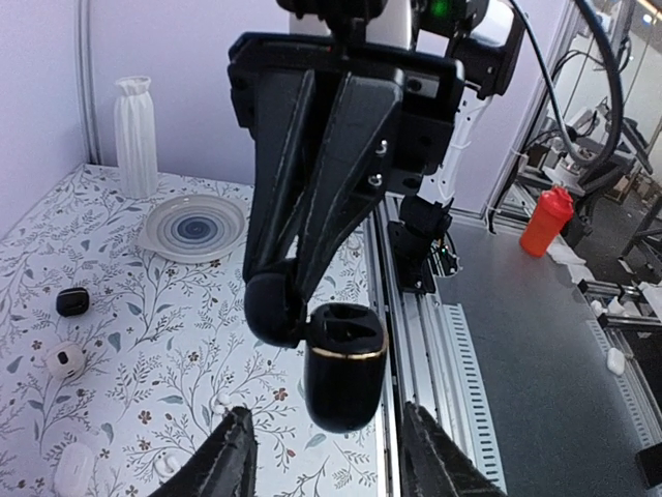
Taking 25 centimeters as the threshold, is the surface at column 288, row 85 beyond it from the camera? No
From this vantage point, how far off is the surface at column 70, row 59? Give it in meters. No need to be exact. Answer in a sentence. The range from the camera to the surface at column 70, row 59 is 0.57 meters.
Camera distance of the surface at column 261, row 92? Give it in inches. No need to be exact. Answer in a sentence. The camera is separated from the surface at column 261, row 92 by 5 inches.
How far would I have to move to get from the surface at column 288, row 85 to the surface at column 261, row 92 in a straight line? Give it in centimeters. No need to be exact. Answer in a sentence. The distance separating the surface at column 288, row 85 and the surface at column 261, row 92 is roughly 1 centimeter.
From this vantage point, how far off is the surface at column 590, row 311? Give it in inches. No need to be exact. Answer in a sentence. In this image, the depth of the surface at column 590, row 311 is roughly 25 inches.
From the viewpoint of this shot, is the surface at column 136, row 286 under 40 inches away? Yes
